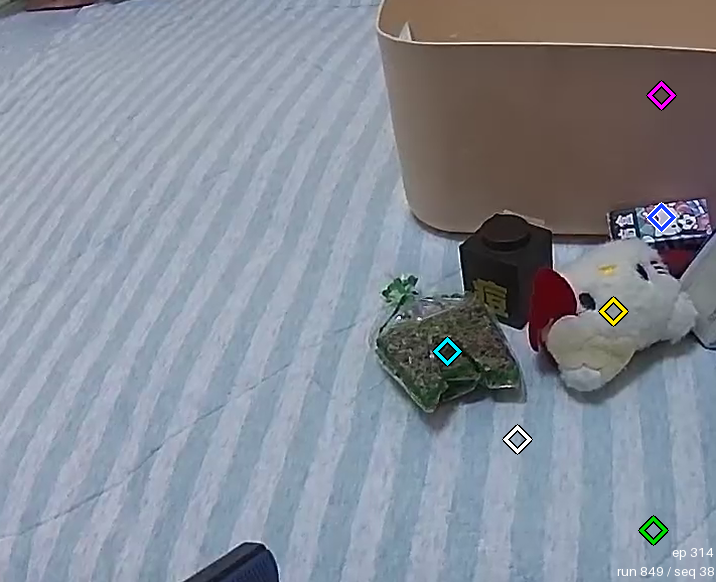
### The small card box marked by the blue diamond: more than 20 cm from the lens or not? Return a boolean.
True

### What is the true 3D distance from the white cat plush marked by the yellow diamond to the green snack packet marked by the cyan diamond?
6.9 cm

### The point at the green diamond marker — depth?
25.0 cm

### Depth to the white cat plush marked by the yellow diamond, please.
28.7 cm

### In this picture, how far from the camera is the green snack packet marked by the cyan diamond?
30.3 cm

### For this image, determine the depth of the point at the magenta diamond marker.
31.5 cm

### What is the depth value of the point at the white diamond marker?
29.2 cm

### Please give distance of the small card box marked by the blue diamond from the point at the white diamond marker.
14.0 cm

